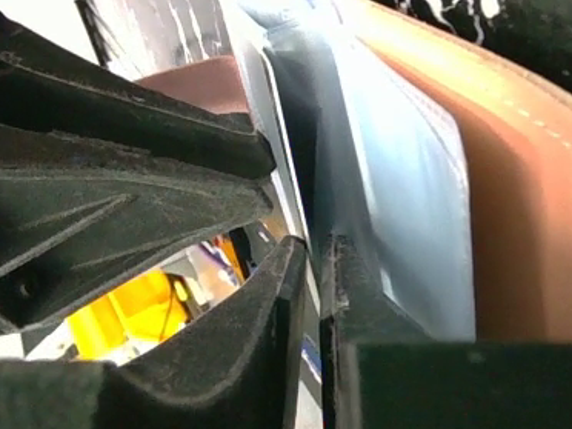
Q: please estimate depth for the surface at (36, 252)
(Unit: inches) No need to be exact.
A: approx. 7 in
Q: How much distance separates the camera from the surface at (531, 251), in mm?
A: approx. 90 mm
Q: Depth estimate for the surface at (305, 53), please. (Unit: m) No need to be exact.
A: approx. 0.14 m
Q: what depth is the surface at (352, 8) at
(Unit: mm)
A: approx. 117 mm
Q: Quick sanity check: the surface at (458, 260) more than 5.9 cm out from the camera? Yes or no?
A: yes
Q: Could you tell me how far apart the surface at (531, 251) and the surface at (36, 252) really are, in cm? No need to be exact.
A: approx. 13 cm
